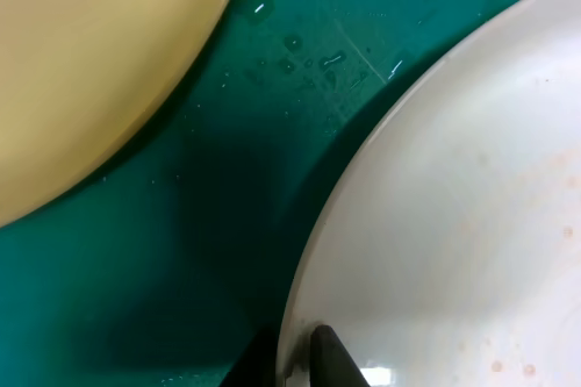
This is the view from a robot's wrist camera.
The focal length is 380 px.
gripper advance to level with the white plate at [481, 274] ... 11 millimetres.
TCP aim correction toward the white plate at [481, 274] ... Right 50 millimetres, up 13 millimetres.
